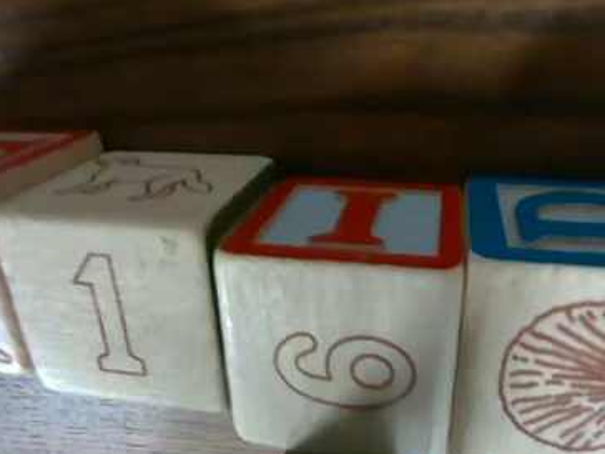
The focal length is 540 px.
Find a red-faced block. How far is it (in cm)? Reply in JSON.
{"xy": [341, 258], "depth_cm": 6.0}
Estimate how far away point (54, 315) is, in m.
0.07
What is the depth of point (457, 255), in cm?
6.0
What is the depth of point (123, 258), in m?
0.07
